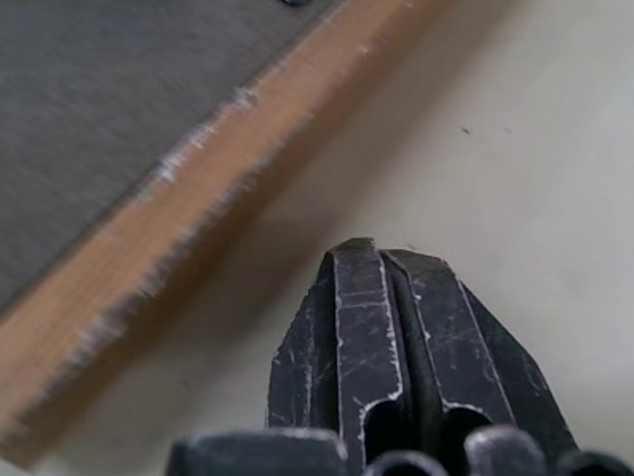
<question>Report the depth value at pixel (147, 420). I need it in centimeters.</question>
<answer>9.7 cm.</answer>
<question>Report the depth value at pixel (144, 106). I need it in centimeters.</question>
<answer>10.5 cm.</answer>
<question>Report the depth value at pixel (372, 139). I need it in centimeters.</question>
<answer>13.1 cm.</answer>
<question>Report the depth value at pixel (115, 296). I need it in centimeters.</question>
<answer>8.2 cm.</answer>
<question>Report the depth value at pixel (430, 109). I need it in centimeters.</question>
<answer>13.7 cm.</answer>
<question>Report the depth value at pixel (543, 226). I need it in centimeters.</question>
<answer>12.5 cm.</answer>
